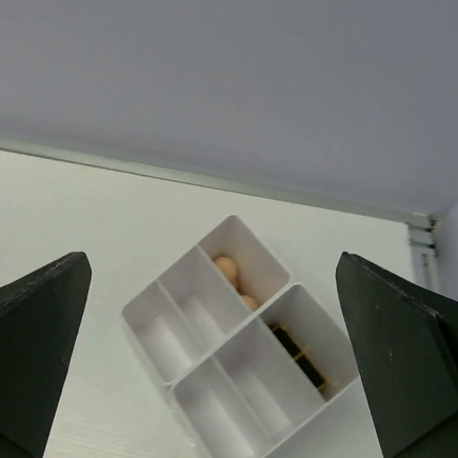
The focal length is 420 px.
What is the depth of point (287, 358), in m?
0.361
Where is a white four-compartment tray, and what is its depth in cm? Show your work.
Position in the image: (224, 390)
Edge pixels: (169, 403), (307, 289)
Apparent span = √((307 - 169)² + (403 - 289)²) = 179 px
Physical span ≈ 16.2 cm
Distance = focal length × physical span / apparent span = 420 × 16.2 / 179 = 38.0 cm
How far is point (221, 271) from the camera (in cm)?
46.4
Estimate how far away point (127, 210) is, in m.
0.585
